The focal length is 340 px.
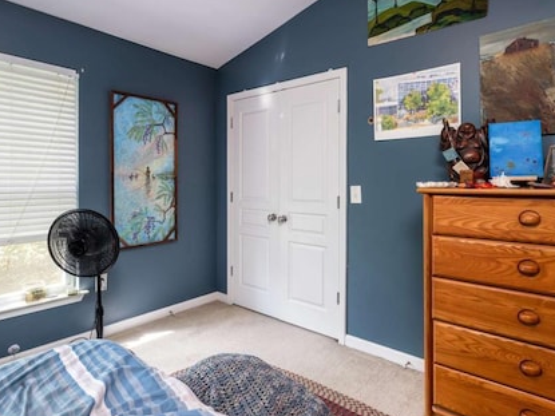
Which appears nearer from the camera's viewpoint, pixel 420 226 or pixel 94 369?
pixel 94 369

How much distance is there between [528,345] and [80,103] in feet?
10.6

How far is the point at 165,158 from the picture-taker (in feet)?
10.6

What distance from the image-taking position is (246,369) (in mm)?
1206

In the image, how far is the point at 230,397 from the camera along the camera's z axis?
1085 millimetres

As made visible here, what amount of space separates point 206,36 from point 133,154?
4.10 feet

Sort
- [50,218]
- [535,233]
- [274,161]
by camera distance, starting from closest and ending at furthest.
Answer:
[535,233] → [50,218] → [274,161]

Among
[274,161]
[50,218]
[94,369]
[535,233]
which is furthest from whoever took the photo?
[274,161]

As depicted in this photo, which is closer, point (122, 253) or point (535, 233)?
point (535, 233)

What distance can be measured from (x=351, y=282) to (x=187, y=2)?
2.53 metres

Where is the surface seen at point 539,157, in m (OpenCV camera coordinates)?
(1.38, -0.27, 1.76)

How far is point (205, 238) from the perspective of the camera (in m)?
3.69

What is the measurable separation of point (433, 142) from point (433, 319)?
1.12 m

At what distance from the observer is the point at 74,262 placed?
7.64ft

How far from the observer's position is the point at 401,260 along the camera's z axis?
2.42 metres

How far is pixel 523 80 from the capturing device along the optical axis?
1.88 meters

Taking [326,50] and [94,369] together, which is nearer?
[94,369]

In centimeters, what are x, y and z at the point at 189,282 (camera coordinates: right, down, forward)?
(-89, 74, 355)

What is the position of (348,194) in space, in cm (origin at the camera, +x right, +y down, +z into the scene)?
(56, -12, 267)

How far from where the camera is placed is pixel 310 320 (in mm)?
3004

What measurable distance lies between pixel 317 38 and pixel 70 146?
2.17m

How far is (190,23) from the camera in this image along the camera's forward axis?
279 centimetres

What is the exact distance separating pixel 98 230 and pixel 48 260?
2.13ft
